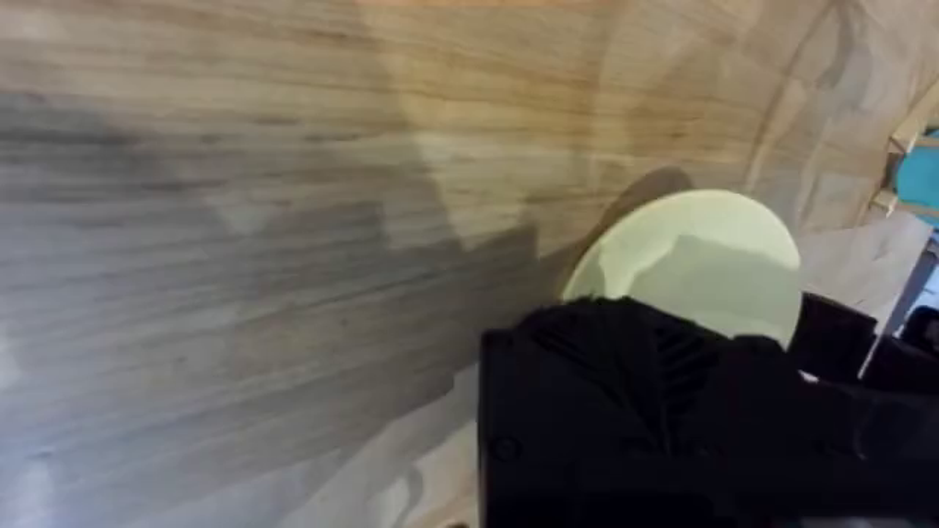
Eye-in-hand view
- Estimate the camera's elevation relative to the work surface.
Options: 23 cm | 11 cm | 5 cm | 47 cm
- 11 cm
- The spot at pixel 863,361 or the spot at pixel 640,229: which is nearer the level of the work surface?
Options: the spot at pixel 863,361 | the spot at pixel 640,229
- the spot at pixel 640,229
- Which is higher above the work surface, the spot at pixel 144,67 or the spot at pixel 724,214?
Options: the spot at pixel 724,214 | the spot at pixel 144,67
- the spot at pixel 724,214
